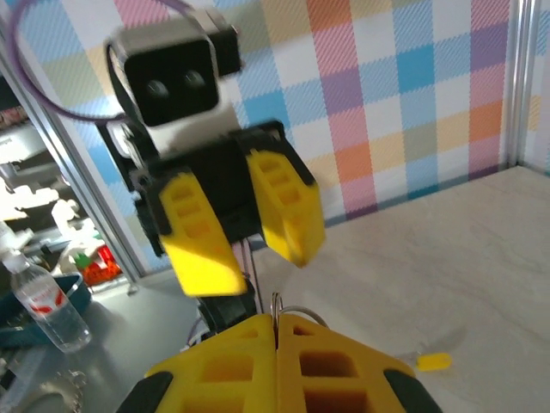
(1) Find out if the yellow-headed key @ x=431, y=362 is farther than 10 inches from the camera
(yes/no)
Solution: Yes
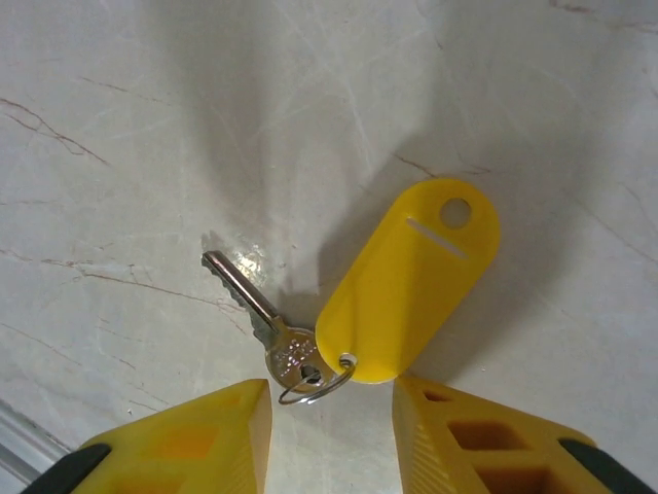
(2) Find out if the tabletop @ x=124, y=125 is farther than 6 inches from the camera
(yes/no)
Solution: No
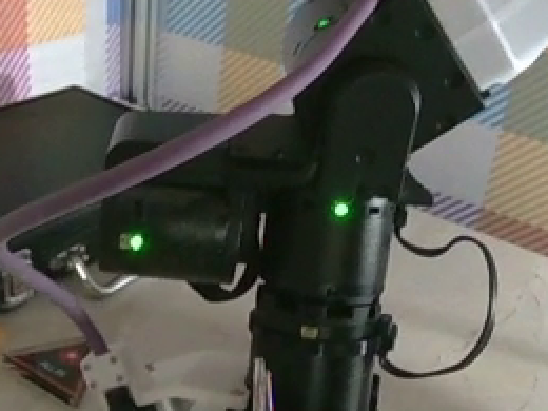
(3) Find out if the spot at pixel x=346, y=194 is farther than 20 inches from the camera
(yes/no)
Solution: No
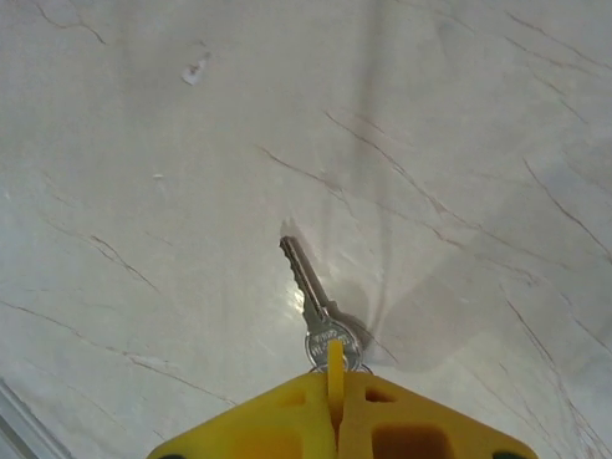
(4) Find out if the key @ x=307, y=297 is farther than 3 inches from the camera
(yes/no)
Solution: Yes
